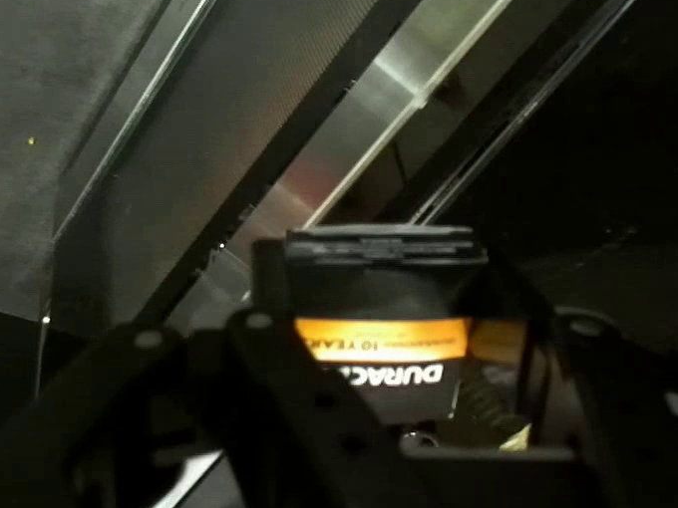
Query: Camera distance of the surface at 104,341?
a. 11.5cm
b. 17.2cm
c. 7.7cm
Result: a. 11.5cm
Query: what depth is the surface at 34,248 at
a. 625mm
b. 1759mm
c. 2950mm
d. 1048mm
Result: a. 625mm
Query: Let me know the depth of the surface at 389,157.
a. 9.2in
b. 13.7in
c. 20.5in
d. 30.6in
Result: a. 9.2in
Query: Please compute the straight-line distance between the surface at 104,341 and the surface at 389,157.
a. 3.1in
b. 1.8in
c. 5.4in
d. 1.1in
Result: c. 5.4in
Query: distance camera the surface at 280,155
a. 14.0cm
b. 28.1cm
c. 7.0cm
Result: b. 28.1cm
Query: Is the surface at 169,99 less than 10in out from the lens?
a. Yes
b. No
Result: b. No
